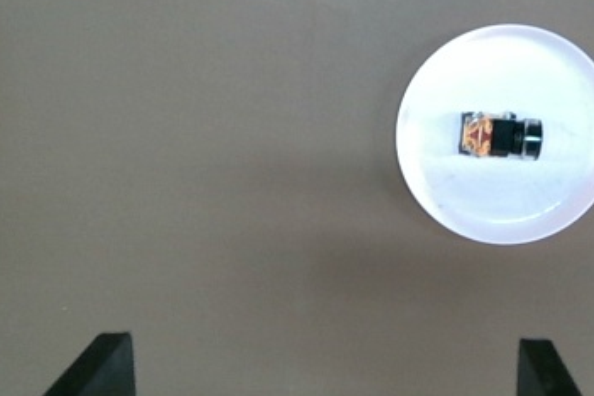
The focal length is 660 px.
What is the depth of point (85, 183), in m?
0.584
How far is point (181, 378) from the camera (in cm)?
60.0
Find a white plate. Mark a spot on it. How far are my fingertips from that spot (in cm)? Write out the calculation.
Where the fingertips would meet: pixel (331, 354), depth ≈ 16.4 cm
White plate: pixel (527, 71), depth ≈ 55.2 cm
Ahead = object depth − fingertip depth = 55.2 − 16.4 = 38.8 cm
Right of the fingertips ≈ 13.9 cm
Down from the fingertips ≈ -9.7 cm
Total distance = √(ahead² + right² + down²) = √(38.8² + 13.9² + (-9.7)²) = 42.3 cm
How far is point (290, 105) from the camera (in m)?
0.570
